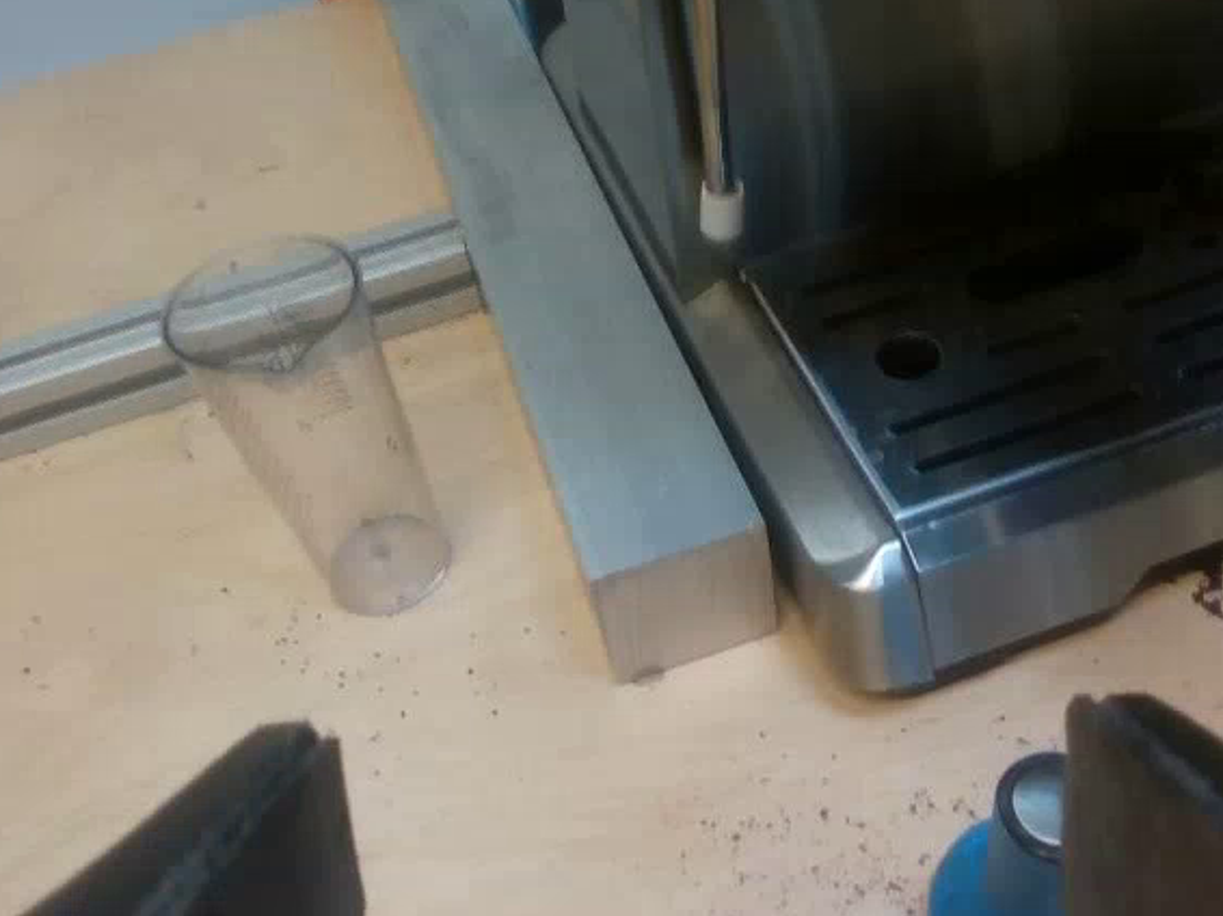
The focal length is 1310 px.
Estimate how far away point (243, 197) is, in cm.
57.9
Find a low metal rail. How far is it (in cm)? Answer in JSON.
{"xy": [81, 361], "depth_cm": 48.9}
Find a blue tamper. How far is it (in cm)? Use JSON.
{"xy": [999, 901], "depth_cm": 29.5}
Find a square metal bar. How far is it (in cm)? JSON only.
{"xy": [578, 340], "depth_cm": 41.4}
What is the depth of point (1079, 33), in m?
0.395
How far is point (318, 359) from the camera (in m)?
0.342
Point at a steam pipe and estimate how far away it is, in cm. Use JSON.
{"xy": [711, 102], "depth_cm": 36.0}
